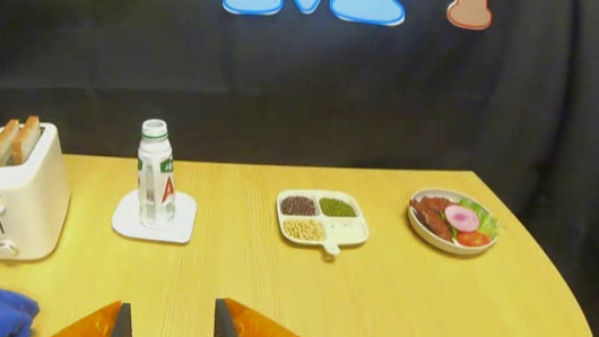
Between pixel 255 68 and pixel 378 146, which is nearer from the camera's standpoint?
pixel 255 68

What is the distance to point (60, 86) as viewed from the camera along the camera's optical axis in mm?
583

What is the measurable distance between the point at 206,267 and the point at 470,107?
0.695m

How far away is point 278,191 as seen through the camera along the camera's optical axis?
67.9 centimetres

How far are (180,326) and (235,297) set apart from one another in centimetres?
8.5

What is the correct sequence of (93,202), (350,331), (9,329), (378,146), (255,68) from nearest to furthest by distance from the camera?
1. (9,329)
2. (350,331)
3. (93,202)
4. (255,68)
5. (378,146)

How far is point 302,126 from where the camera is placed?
0.727 metres

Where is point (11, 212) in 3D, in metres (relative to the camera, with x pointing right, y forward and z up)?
(-0.336, 0.333, -0.067)

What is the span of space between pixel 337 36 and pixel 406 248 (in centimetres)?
44.3

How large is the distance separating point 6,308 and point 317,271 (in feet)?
1.323

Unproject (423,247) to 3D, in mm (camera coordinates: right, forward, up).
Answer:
(226, 599, -153)

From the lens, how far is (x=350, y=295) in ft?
1.568

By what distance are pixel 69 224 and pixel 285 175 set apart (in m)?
0.423

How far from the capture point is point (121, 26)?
0.555 meters

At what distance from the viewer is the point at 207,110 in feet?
2.202

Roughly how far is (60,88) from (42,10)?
190 millimetres

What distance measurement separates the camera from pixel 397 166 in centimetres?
82.0

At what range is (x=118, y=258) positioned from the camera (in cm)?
44.0

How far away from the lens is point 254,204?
2.071 ft

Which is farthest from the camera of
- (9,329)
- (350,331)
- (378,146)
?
(378,146)

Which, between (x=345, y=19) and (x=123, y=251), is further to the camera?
(x=345, y=19)

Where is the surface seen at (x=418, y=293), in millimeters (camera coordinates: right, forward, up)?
(193, 496, -208)

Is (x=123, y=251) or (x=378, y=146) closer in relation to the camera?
(x=123, y=251)
